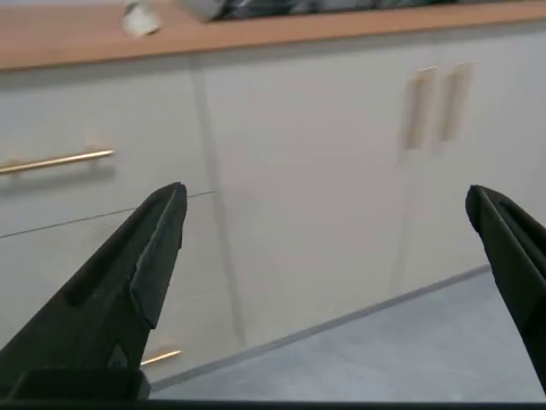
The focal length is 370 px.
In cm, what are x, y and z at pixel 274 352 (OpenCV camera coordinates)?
(0.5, 38.5, 96.8)

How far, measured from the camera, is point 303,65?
55.9 centimetres

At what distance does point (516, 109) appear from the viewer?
2.608 ft

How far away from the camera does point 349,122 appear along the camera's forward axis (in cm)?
65.0

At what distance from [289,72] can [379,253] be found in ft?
1.717

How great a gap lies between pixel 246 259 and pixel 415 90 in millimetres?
452

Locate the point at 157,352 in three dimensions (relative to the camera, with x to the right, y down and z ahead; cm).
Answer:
(-24.1, 31.0, 79.8)

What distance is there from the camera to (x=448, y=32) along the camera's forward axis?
619 millimetres

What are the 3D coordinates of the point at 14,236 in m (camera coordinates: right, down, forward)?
(-0.368, 0.045, 0.555)

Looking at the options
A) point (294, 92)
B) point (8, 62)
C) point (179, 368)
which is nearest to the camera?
point (8, 62)

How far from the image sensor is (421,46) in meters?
0.614

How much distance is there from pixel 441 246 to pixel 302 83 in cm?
64.9

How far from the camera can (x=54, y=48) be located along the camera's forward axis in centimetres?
44.9

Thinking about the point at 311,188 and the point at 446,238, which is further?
the point at 446,238

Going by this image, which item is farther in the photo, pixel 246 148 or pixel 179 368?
pixel 179 368

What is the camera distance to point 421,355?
0.939 metres

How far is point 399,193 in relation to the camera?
806 millimetres

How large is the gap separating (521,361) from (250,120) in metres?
0.938

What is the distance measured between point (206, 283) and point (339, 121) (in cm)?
39.6

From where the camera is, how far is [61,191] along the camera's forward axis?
54.3cm

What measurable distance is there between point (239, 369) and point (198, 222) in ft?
1.546

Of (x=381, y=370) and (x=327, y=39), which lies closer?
(x=327, y=39)

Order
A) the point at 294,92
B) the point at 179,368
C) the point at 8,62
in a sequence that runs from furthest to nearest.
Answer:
the point at 179,368 > the point at 294,92 > the point at 8,62
